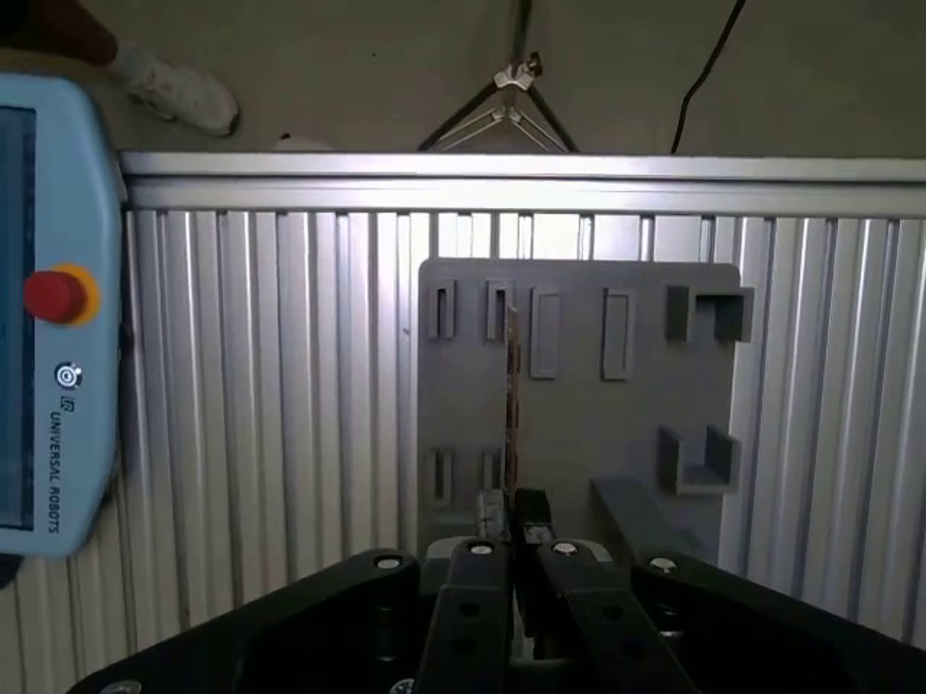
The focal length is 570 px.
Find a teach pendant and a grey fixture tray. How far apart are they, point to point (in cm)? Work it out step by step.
Teach pendant: pixel (51, 334), depth ≈ 33.9 cm
Grey fixture tray: pixel (579, 411), depth ≈ 37.6 cm
Difference in the image plane ≈ 32.7 cm
Depth difference = 37.6 − 33.9 = 3.7 cm
Distance = √(difference in the image plane² + depth difference²) = √(32.7² + 3.7²) = 32.9 cm
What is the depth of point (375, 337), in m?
0.381
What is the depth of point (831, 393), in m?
0.380
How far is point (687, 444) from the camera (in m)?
0.380
